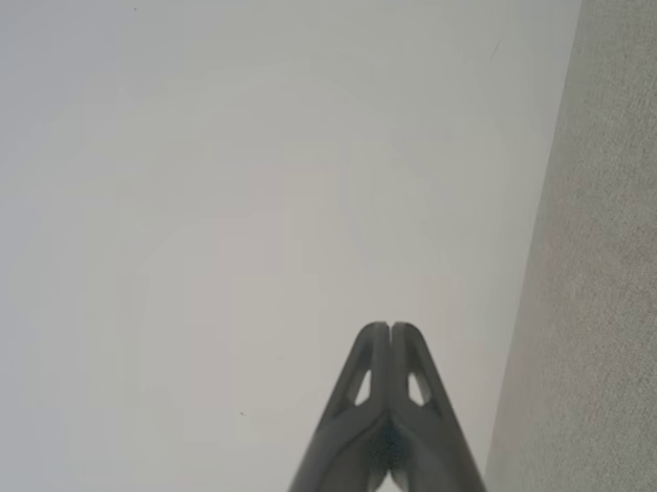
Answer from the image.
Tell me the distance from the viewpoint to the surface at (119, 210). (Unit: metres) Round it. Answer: 0.58 metres.
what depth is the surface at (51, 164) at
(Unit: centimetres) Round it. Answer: 56 centimetres.
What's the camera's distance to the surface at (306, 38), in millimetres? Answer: 503 millimetres.
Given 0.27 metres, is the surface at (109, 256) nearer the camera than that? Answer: Nope.
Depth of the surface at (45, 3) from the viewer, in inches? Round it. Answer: 19 inches.
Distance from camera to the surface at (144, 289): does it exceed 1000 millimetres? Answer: Nope.
